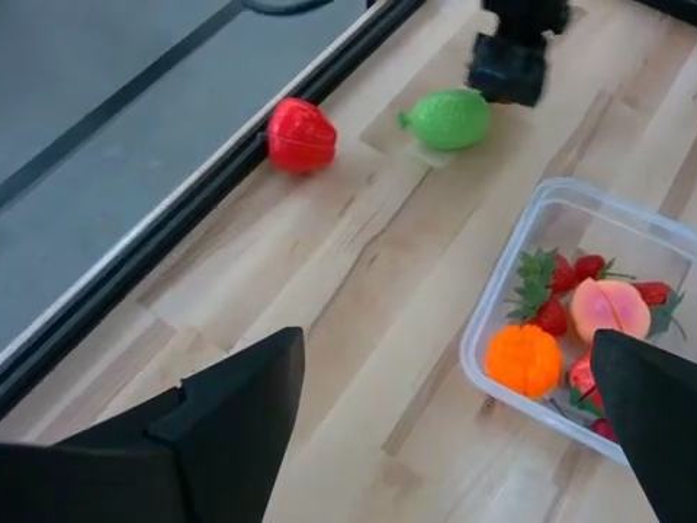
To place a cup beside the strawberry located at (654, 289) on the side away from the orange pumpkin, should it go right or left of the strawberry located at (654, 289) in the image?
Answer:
right
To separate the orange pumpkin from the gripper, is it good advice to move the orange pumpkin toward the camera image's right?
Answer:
yes
